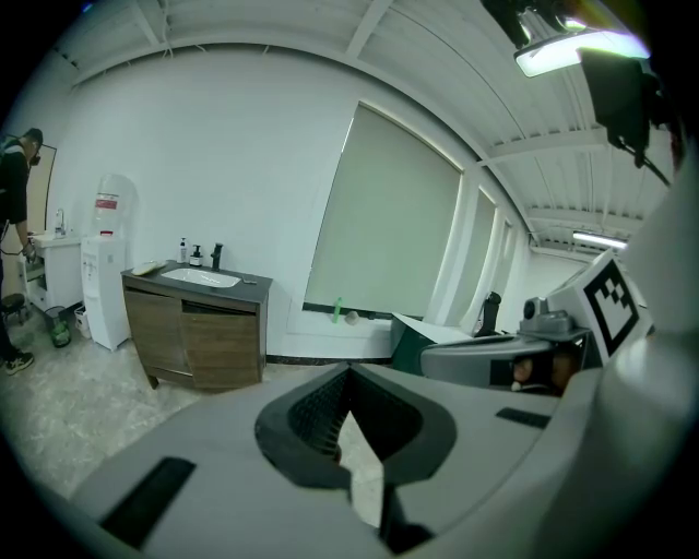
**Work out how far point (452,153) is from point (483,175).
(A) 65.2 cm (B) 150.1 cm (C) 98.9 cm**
A

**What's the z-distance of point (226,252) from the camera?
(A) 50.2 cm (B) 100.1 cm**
B

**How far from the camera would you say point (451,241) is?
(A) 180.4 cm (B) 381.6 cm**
A

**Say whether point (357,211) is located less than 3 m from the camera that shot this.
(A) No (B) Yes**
B

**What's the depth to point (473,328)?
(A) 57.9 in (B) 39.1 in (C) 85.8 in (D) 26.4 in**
C

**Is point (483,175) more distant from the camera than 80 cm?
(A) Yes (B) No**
A

